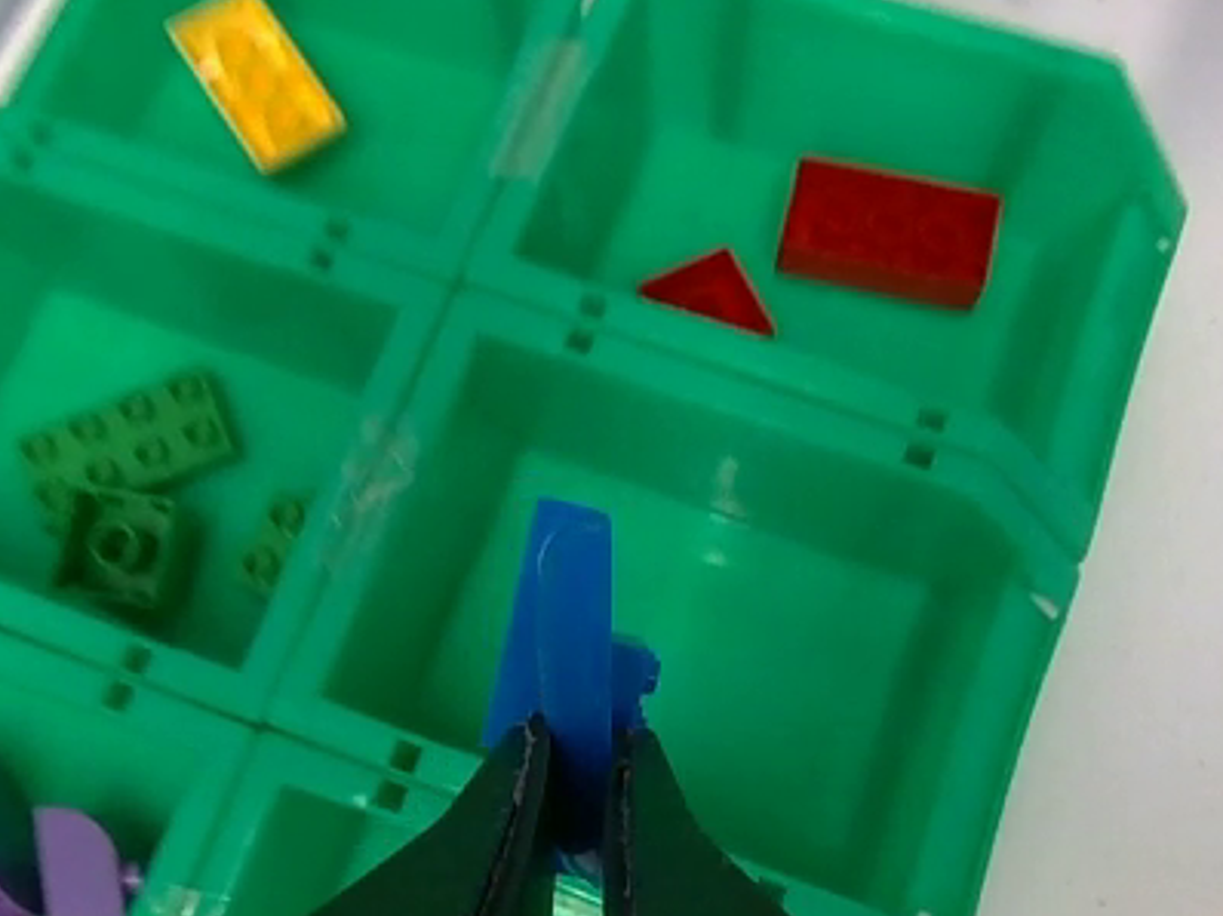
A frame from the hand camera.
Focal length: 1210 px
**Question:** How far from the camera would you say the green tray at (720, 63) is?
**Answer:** It's roughly 0.361 m from the lens.

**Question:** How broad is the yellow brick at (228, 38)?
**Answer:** Around 0.031 m, I'd say.

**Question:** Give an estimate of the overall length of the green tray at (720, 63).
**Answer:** Around 0.178 m, longest side.

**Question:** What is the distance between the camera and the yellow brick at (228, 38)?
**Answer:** The depth is 0.391 m.

